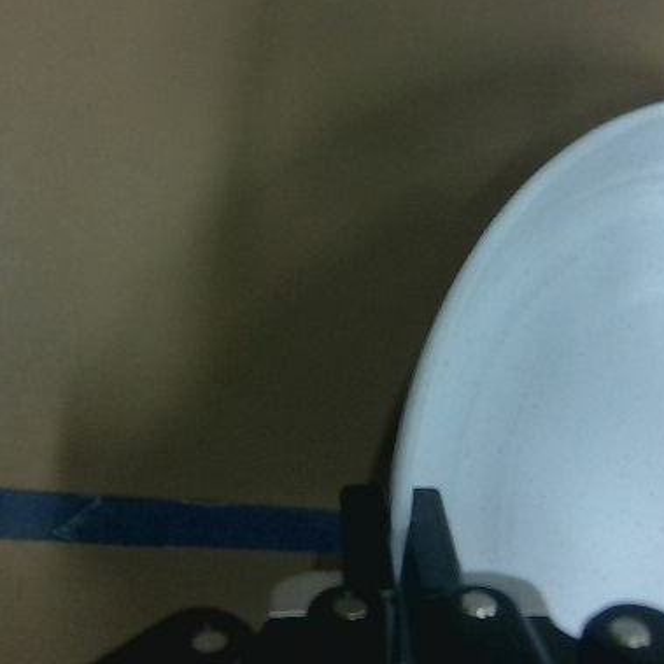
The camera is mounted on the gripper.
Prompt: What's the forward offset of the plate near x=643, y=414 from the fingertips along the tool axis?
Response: The plate near x=643, y=414: 53mm.

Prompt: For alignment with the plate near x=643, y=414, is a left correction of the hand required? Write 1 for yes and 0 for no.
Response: 0

